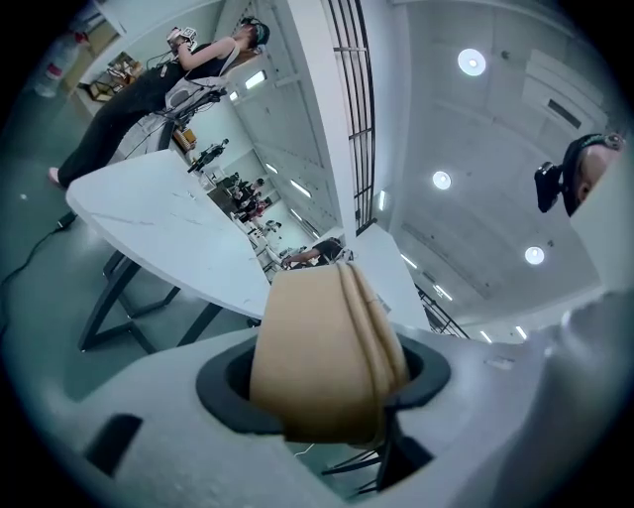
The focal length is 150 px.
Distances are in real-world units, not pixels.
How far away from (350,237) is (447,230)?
3.894 metres

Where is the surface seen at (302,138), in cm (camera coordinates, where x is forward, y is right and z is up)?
(308.5, -43.3, 270.3)

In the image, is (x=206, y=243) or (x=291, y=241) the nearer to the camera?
(x=206, y=243)

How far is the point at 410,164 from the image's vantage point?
156.48 inches

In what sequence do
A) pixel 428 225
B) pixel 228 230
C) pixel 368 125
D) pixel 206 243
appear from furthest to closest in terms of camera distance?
1. pixel 428 225
2. pixel 368 125
3. pixel 228 230
4. pixel 206 243

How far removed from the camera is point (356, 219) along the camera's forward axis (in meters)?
4.699

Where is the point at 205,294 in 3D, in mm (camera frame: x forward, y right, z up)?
(260, -238, -89)

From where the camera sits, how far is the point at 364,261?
4.630 metres

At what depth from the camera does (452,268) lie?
5.558 meters

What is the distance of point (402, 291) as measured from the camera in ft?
12.825

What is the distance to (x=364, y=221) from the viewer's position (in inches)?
203.01

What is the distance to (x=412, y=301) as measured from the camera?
3703 millimetres

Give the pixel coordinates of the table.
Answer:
(158,223)

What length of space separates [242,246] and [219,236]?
0.707 ft

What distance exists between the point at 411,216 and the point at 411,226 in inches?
24.34

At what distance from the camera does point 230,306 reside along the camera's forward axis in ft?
1.051

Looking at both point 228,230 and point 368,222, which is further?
point 368,222

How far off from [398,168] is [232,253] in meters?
5.321
